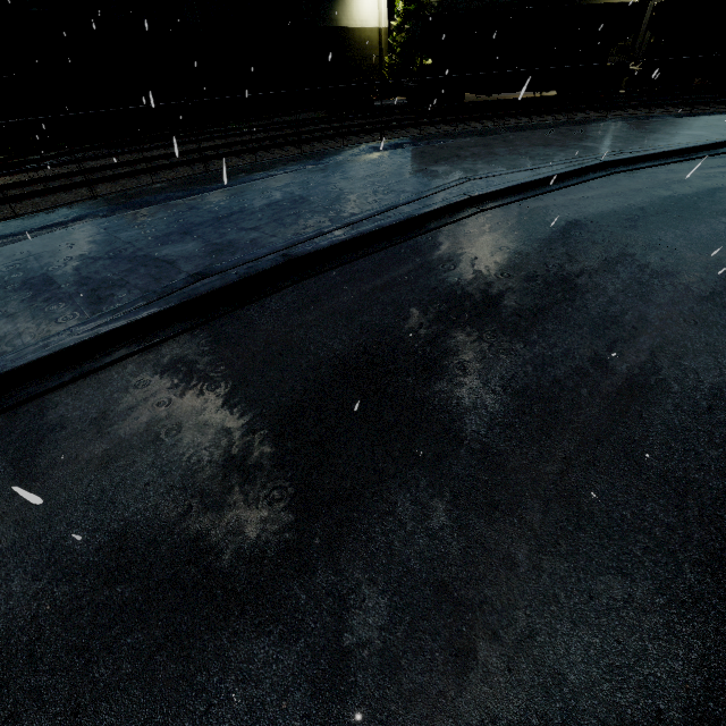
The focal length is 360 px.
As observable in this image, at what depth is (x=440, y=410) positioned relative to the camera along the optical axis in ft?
13.0

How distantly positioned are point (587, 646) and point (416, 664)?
1.10 meters

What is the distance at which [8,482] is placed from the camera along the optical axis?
11.6 ft

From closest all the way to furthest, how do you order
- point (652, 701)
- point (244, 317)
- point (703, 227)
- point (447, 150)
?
1. point (652, 701)
2. point (244, 317)
3. point (703, 227)
4. point (447, 150)

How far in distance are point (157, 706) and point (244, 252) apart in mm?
6387

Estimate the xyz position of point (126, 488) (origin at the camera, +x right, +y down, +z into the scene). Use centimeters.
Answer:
(-222, 118, 341)

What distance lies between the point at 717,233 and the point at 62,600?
11021mm

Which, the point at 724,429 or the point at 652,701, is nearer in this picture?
the point at 652,701

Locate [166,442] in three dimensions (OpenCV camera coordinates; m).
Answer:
(-2.06, 0.84, 3.81)

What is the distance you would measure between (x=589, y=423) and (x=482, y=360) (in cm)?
134

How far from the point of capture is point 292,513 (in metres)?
3.13

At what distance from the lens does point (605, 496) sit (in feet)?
10.2

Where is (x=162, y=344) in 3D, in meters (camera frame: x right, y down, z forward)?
(-2.86, -0.27, 5.19)

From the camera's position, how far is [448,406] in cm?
398

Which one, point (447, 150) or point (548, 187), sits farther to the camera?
point (447, 150)

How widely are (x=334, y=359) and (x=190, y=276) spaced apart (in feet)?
10.8

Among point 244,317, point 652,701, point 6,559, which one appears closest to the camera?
point 652,701

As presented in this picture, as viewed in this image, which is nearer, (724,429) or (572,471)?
(572,471)

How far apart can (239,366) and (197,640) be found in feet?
9.61

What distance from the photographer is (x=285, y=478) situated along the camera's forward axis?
3404mm

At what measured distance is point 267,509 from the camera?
10.4ft

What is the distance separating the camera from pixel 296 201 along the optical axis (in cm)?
930

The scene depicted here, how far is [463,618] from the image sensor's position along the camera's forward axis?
2484mm
